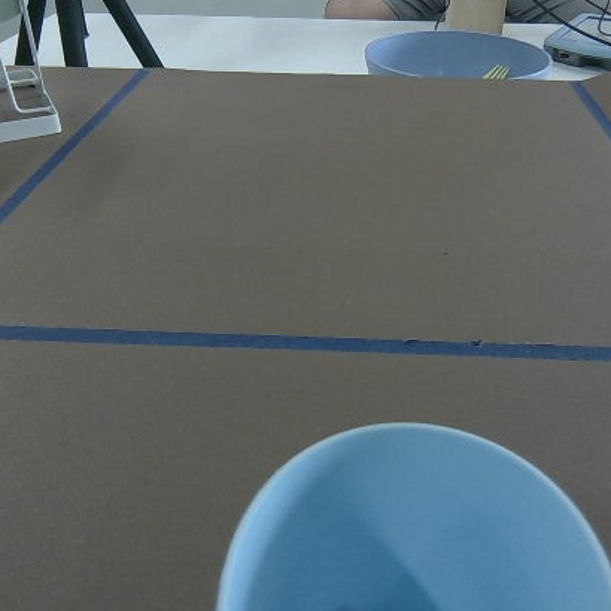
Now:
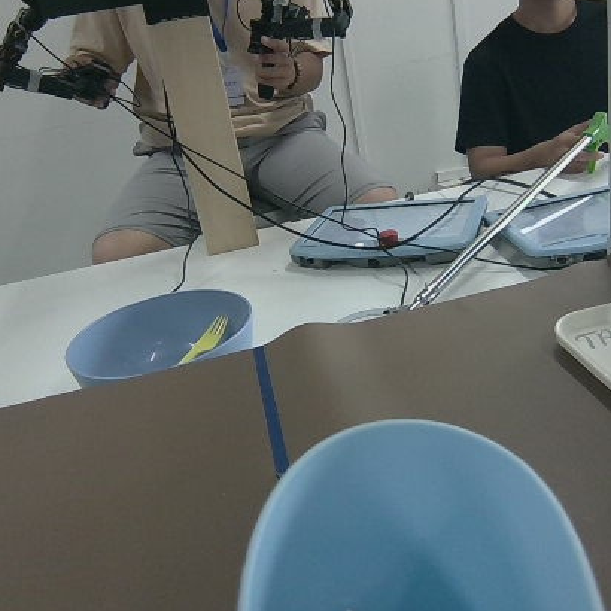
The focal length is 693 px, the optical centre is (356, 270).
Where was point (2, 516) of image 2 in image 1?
[358, 144]
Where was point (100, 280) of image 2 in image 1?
[340, 32]
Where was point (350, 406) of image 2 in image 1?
out of view
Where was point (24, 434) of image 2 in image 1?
[353, 96]
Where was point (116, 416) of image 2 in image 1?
[443, 102]
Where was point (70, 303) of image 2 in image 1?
[315, 42]
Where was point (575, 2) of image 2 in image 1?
out of view
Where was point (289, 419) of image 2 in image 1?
out of view
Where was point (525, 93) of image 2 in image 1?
out of view
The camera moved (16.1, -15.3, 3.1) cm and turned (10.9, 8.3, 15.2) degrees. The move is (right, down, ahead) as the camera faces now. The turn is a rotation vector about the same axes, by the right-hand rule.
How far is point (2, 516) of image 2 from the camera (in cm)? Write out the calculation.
Match in image 1: (358, 144)
Lens distortion: small
With the camera's turn undone = (358, 144) rotated by (-10.9, -8.3, -15.2) degrees = (243, 292)
Parallax in x = 243 - 2 = 241 px
Pixels from centre = 243 - 356 = -113 px
Depth = (focal length * move right - pixels from centre * move ahead) / parallax = (693 * 16.1 - (-113) * 3.1) / 241 = (11157.3 - (-350.3)) / 241 = 11507.6 / 241 = 47.7 cm
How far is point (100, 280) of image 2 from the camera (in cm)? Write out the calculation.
Match in image 1: (340, 32)
Lens distortion: small
With the camera's turn undone = (340, 32) rotated by (-10.9, -8.3, -15.2) degrees = (199, 193)
Parallax in x = 199 - 100 = 99 px
Pixels from centre = 199 - 356 = -157 px
Depth = (focal length * move right - pixels from centre * move ahead) / parallax = (693 * 16.1 - (-157) * 3.1) / 99 = (11157.3 - (-486.7)) / 99 = 11644 / 99 = 117.6 cm
